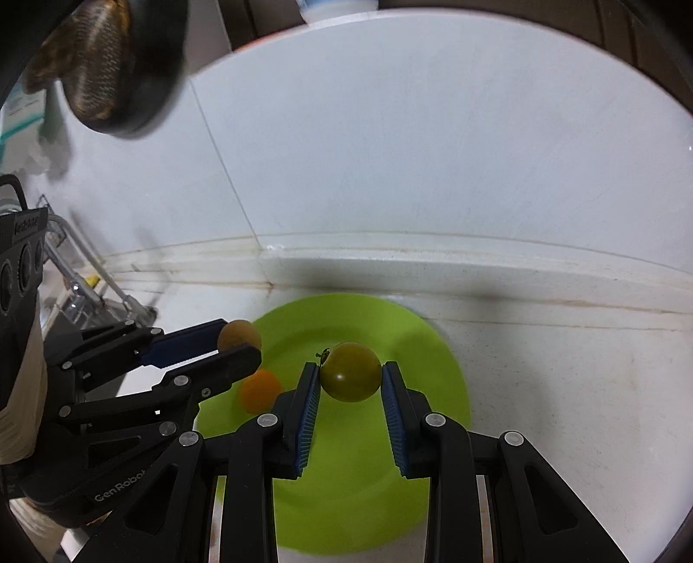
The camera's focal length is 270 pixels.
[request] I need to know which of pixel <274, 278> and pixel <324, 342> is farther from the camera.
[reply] pixel <274, 278>
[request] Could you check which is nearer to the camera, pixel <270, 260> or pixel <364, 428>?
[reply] pixel <364, 428>
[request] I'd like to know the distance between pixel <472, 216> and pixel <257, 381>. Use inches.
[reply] 8.4 in
